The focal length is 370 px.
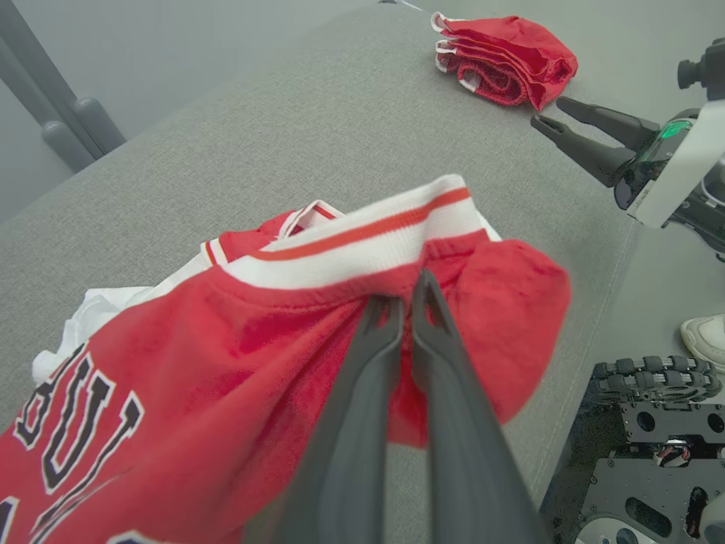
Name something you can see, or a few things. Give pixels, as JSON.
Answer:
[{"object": "garment", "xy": [214, 356]}]

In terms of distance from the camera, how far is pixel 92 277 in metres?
0.289

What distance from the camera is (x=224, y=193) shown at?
0.324m

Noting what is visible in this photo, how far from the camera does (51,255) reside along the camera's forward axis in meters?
0.300

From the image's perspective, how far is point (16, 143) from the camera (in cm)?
56.9

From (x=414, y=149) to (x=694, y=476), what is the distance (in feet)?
1.543

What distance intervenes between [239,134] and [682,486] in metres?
0.596

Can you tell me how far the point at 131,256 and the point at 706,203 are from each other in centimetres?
39.6

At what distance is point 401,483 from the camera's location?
0.755 feet

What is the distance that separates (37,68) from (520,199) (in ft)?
2.280

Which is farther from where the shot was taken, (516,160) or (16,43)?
(16,43)

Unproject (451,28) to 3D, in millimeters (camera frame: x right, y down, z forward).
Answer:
(103, -279, 400)

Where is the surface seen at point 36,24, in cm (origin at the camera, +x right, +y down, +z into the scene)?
(-45.3, -34.3, 51.0)

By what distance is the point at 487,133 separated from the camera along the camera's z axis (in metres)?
0.391

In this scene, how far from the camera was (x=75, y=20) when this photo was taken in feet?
1.796

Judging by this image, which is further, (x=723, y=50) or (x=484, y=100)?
(x=484, y=100)

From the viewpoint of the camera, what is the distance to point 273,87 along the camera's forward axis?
42.5cm
